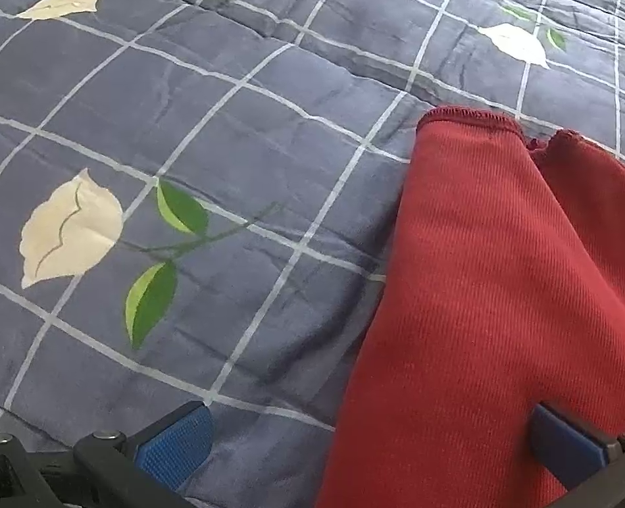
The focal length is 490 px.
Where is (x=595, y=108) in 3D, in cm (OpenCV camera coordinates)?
(18.0, -9.8, 27.3)

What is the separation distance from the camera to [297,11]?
264mm

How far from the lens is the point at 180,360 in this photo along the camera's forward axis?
0.173 m

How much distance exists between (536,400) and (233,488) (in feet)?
0.356

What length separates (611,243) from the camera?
19.0cm

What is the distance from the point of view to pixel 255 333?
18.2 centimetres

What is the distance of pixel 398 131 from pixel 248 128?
0.075 meters

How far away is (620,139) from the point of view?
263 mm

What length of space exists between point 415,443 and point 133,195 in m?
0.143

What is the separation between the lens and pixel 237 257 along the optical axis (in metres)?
0.192

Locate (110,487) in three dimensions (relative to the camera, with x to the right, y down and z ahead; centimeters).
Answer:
(-3.7, 4.0, 7.5)

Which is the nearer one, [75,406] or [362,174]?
[75,406]

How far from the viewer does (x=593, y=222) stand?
0.196m

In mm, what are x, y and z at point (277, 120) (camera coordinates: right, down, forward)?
(-17, -62, 225)

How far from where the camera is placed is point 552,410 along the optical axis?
123 mm

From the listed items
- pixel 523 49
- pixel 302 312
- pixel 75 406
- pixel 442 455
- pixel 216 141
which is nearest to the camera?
pixel 442 455

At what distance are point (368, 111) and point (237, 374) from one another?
0.470ft

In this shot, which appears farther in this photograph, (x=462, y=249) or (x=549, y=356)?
(x=462, y=249)

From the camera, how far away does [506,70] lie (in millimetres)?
276

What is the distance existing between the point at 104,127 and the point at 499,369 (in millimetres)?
188

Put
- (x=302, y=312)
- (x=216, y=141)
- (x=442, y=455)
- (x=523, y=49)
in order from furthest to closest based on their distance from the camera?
(x=523, y=49) > (x=216, y=141) > (x=302, y=312) > (x=442, y=455)

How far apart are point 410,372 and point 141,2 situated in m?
0.242

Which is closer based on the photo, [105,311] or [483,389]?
[483,389]
